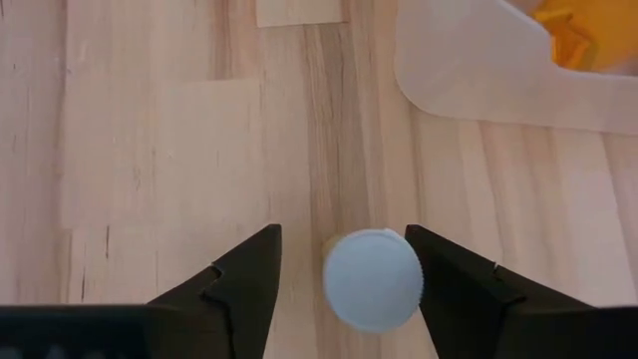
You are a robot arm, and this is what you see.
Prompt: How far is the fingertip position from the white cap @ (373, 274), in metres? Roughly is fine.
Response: Close to 0.03 metres.

